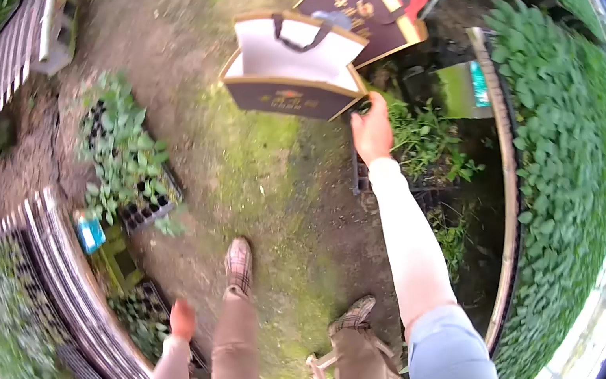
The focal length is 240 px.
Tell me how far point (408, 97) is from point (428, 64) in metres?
0.216

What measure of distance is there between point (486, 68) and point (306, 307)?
1069mm

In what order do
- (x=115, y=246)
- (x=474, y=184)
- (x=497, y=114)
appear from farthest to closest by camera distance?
1. (x=474, y=184)
2. (x=115, y=246)
3. (x=497, y=114)

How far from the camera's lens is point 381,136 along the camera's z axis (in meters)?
0.441

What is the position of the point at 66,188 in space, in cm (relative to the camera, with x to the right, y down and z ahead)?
(-122.0, 0.9, 80.7)

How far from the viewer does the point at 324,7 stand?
0.616 meters

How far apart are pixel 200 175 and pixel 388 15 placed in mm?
784

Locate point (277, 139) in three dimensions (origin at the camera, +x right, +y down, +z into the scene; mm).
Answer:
(-83, -163, 780)

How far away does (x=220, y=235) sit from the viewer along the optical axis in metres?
0.808

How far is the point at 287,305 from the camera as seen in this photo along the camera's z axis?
2.876ft

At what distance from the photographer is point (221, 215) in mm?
798

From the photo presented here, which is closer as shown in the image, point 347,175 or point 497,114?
point 497,114

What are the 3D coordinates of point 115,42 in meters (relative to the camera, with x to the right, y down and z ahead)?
(-0.777, -0.622, 0.646)

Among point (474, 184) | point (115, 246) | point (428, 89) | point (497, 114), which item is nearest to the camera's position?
point (497, 114)

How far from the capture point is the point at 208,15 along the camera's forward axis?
0.684m

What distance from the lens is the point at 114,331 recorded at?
51.5cm

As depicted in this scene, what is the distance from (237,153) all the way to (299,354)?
0.912m

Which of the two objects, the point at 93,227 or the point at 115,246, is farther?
the point at 115,246

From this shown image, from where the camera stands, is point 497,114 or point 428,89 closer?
point 497,114

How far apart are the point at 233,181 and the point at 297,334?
692 mm

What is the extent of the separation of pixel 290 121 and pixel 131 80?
0.652 meters

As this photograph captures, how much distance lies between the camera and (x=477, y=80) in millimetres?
547

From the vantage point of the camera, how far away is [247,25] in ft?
1.453
